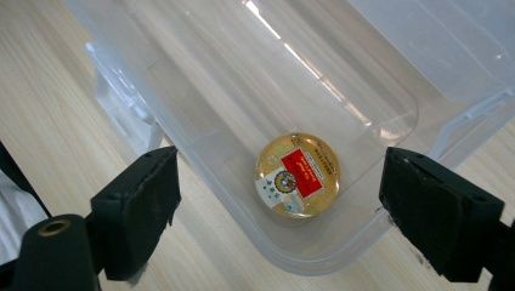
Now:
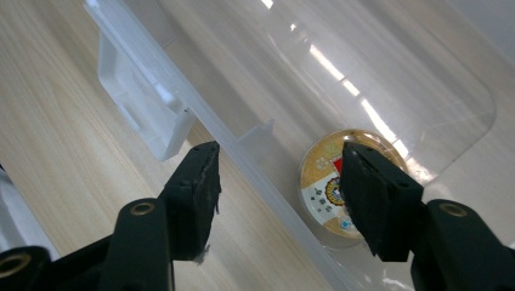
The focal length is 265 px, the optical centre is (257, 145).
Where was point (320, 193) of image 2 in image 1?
[270, 183]
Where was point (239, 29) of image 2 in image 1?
[211, 51]
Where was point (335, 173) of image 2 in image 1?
[282, 168]
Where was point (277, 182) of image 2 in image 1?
[241, 176]
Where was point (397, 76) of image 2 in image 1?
[340, 88]
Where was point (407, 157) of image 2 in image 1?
[346, 153]
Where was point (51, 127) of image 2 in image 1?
[58, 134]
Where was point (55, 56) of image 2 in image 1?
[60, 75]
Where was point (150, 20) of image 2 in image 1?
[137, 44]
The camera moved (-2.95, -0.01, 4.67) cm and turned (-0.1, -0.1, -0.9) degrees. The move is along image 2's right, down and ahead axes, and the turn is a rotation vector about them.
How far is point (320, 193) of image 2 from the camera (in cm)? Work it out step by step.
In image 1: (270, 183)
Lens distortion: small
With the camera's turn undone = (270, 183) rotated by (0.1, 0.1, 0.9) degrees = (270, 183)
Disparity in x = 270 - 320 = -50 px
Pixels from centre = 270 - 257 = 13 px
Depth = (focal length * move right - pixels from centre * move ahead) / disparity = (265 * (-2.95) - 13 * 4.67) / (-50) = (-781.75 - 60.71) / (-50) = -842.46 / (-50) = 16.8 cm
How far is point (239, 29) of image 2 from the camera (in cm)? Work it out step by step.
In image 1: (211, 51)
Lens distortion: small
With the camera's turn undone = (211, 51) rotated by (0.1, 0.1, 0.9) degrees = (213, 50)
Disparity in x = 213 - 239 = -26 px
Pixels from centre = 213 - 257 = -44 px
Depth = (focal length * move right - pixels from centre * move ahead) / disparity = (265 * (-2.95) - (-44) * 4.67) / (-26) = (-781.75 - (-205.48)) / (-26) = -576.27 / (-26) = 22.2 cm
